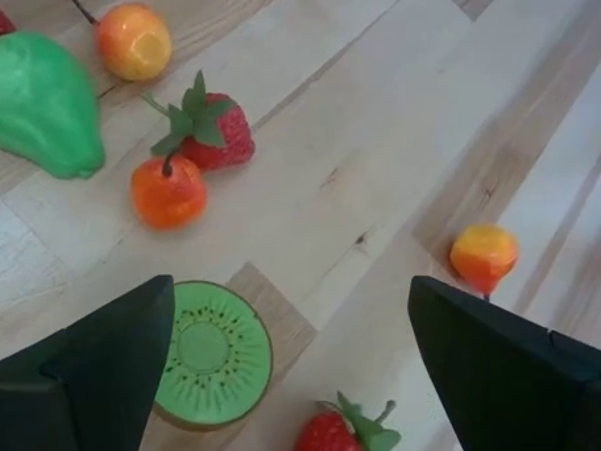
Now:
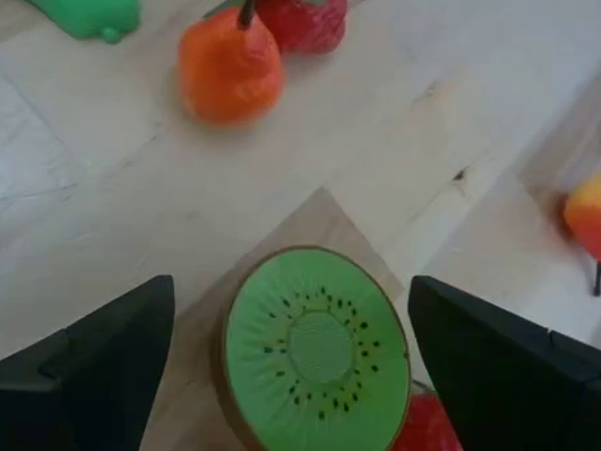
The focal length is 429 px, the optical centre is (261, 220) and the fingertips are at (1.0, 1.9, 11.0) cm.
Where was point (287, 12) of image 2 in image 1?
[204, 149]
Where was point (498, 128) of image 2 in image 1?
[392, 197]
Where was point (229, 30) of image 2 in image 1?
[159, 177]
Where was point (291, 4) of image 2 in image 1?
[205, 146]
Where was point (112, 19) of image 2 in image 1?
[86, 164]
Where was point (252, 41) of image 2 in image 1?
[175, 182]
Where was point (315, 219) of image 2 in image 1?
[244, 286]
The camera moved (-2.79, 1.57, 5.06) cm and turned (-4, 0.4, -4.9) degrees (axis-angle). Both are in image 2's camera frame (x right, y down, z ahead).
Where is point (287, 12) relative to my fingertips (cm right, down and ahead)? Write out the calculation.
In image 1: (204, 149)
Lens distortion: small
Corrected for the turn = (204, 149) rotated by (4, -0.4, 4.9) degrees = (208, 113)
Disparity in y = 113 - 12 = 101 px
Pixels from centre = 113 - 220 = -107 px
Depth = (focal length * move down - pixels from centre * move ahead) / disparity = (429 * 1.57 - (-107) * 5.06) / 101 = (673.53 - (-541.42)) / 101 = 1214.95 / 101 = 12.0 cm
Right of the camera = (x - centre x) * depth / focal length = (287 - 261) * 12.0 / 429 = 0.7 cm
Down from the camera = (y - centre y) * depth / focal length = (12 - 220) * 12.0 / 429 = -5.8 cm
From the fingertips = (right, down, depth) - fingertips = (0.7, -5.8, 12.0) - (1.0, 1.9, 11.0) = (-0.3, -7.7, 1.0) cm
Would the fingertips close on that exact spot? no
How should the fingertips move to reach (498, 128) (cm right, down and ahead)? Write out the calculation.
In image 1: (392, 197)
Lens distortion: small
Corrected for the turn = (392, 197) rotated by (4, -0.4, 4.9) degrees = (392, 178)
Disparity in x = 392 - 498 = -106 px
Pixels from centre = 392 - 261 = 131 px
Depth = (focal length * move right - pixels from centre * move ahead) / disparity = (429 * (-2.79) - 131 * 5.06) / (-106) = (-1196.91 - 662.86) / (-106) = -1859.77 / (-106) = 17.5 cm
Right of the camera = (x - centre x) * depth / focal length = (498 - 261) * 17.5 / 429 = 9.7 cm
Down from the camera = (y - centre y) * depth / focal length = (128 - 220) * 17.5 / 429 = -3.8 cm
From the fingertips = (right, down, depth) - fingertips = (9.7, -3.8, 17.5) - (1.0, 1.9, 11.0) = (8.7, -5.7, 6.5) cm
Would the fingertips close on that exact spot? no
